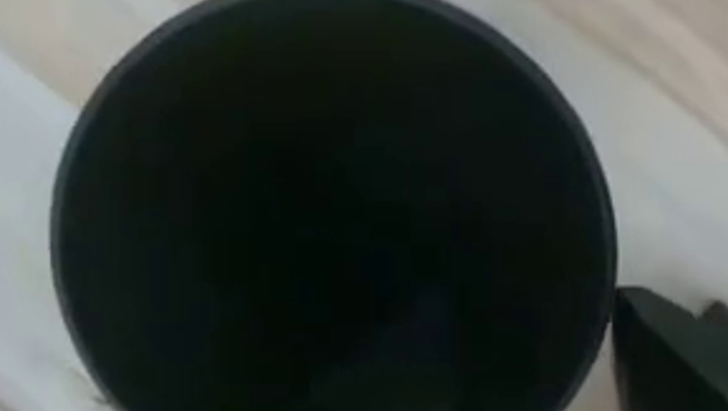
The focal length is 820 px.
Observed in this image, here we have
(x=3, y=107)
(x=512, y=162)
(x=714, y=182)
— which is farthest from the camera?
(x=3, y=107)

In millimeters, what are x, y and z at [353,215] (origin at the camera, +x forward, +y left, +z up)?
(112, 1, -1)

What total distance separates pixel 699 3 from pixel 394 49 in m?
0.15

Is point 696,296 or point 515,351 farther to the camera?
point 696,296

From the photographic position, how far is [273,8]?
4.10 inches

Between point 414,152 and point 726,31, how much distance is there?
0.500ft

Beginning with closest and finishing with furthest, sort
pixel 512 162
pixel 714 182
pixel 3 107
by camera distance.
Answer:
pixel 512 162
pixel 714 182
pixel 3 107

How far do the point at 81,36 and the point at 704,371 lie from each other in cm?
21.3

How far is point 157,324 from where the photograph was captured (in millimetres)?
118

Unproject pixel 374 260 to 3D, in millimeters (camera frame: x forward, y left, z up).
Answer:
(113, -2, -8)

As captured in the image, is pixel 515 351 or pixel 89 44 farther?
pixel 89 44

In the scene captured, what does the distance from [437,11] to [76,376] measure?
0.21m

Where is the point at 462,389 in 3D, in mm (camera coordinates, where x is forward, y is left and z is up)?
(115, -14, -26)

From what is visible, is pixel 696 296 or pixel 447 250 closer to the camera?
pixel 447 250

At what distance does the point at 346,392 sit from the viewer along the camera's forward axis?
0.08 metres

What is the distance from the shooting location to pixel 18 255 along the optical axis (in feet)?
0.87

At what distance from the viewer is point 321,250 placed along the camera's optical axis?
0.11 m

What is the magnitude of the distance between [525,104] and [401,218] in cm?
2.3

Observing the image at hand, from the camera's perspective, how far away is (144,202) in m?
0.12

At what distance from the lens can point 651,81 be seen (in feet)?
0.74

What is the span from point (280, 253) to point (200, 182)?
15 mm

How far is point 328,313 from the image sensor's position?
11.6cm

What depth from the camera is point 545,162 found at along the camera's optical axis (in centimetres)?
10.4
